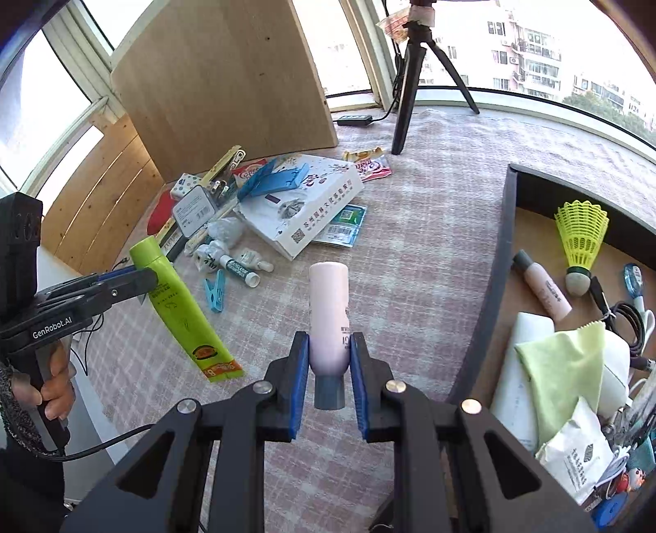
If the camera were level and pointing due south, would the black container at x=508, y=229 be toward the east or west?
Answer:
West.
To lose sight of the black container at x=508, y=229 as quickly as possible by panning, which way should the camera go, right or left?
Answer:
Left.
